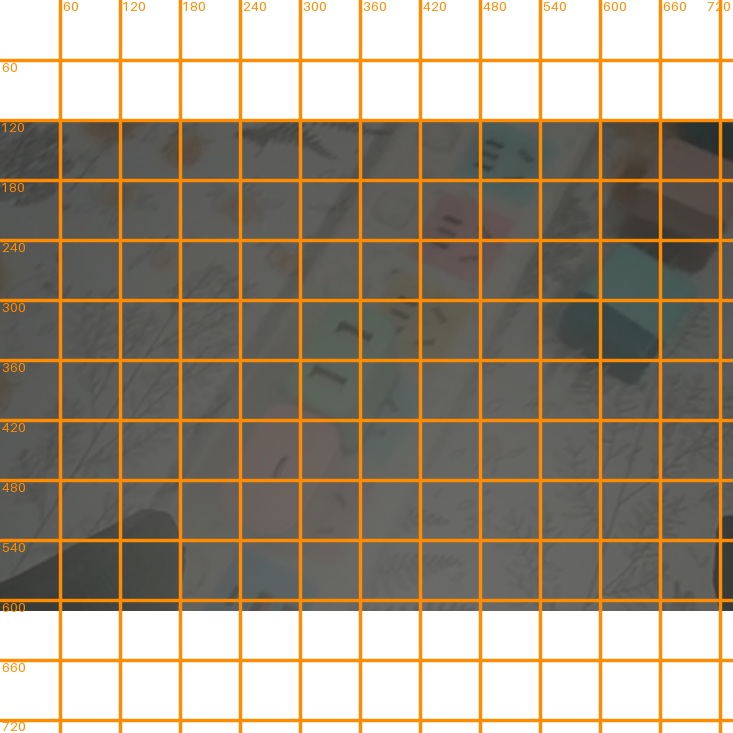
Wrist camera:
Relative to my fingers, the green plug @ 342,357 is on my left.
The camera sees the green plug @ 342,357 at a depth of 291 millimeters.
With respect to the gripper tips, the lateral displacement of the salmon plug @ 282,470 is 53 millimeters left.
